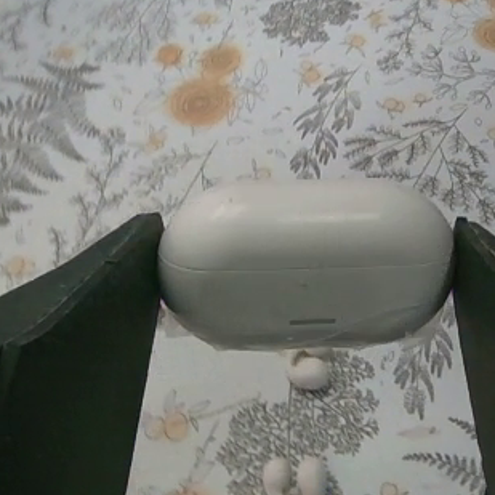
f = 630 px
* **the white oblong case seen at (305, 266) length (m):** 0.063
